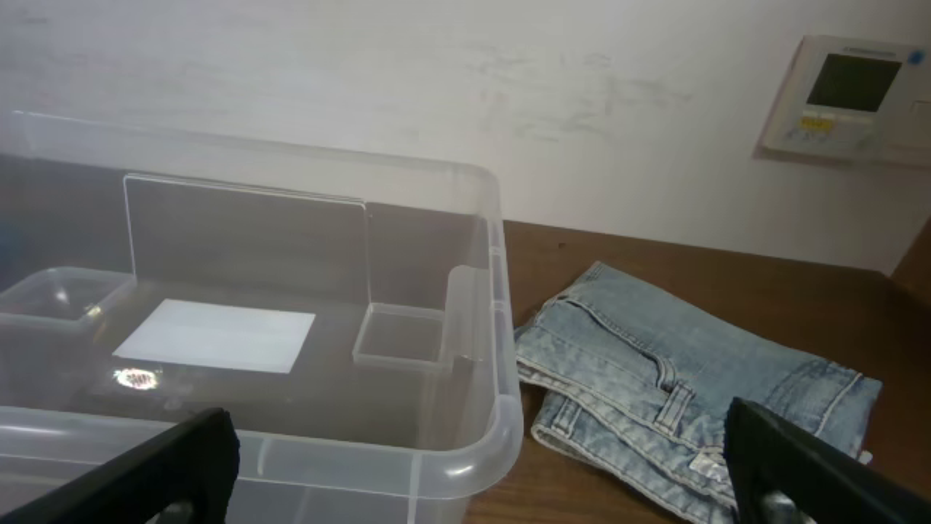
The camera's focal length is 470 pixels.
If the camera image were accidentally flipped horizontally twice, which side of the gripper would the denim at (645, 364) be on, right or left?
Right.

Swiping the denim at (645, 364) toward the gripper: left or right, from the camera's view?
Left.

